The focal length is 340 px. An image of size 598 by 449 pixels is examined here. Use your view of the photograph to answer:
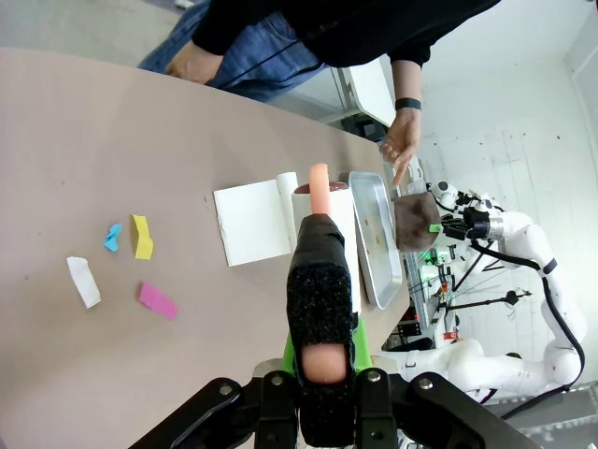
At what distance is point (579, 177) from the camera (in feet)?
8.68

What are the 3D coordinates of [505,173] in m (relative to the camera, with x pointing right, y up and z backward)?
(2.164, 0.585, -3.076)

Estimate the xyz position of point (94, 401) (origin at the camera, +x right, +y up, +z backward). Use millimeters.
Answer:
(-190, -160, -248)

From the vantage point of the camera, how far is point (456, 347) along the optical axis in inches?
38.10

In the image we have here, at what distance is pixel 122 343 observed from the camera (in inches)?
11.49

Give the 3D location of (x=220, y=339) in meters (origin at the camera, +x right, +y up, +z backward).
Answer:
(-0.098, -0.138, -0.406)

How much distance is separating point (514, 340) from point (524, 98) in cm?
264.1

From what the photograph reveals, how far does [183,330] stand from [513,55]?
380.2 cm

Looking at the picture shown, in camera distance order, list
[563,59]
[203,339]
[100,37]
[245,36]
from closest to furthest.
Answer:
[203,339], [245,36], [100,37], [563,59]

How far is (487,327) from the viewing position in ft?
10.89

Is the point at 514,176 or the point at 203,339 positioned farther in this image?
the point at 514,176

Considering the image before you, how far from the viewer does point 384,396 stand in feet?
0.29

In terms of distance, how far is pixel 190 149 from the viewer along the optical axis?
1.373 ft

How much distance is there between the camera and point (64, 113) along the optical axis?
27.0cm

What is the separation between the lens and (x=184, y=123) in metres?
0.42

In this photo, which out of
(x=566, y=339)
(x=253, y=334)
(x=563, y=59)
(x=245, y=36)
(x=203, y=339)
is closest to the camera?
(x=203, y=339)

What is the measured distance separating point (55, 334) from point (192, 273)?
181 mm

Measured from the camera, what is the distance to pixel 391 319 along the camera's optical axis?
0.95 metres

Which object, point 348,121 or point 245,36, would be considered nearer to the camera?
point 245,36

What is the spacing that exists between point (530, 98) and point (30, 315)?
398.8cm

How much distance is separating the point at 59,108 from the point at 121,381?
278mm

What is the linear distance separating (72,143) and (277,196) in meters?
0.26

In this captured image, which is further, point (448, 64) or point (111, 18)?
point (448, 64)
